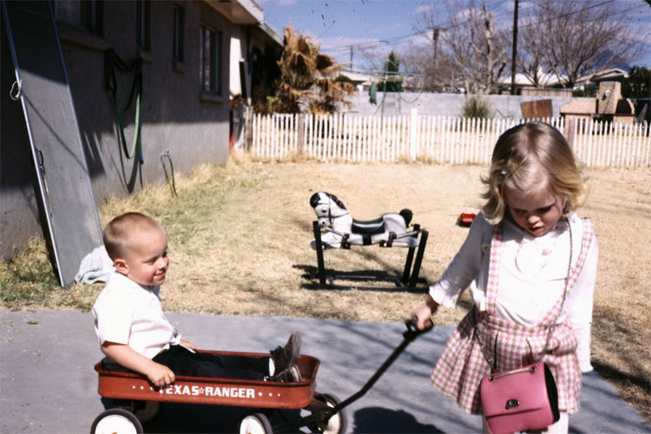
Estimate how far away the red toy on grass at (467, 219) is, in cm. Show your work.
Endpoints: (457, 224), (476, 213)
Real size ≈ 32.6 cm
Size in pixels = √((476 - 457)² + (224 - 213)²) = 22 px
Focal length ≈ 660 px
Depth = focal length × real size / size in pixels = 660 × 32.6 / 22 = 978.0 cm
